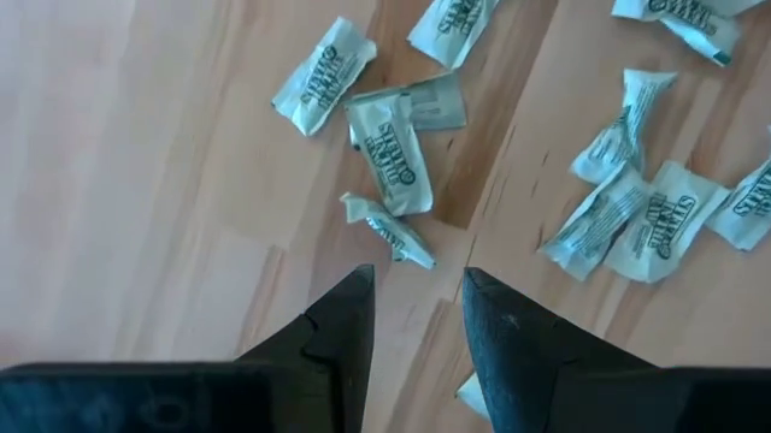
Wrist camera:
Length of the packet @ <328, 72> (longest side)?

0.059 m

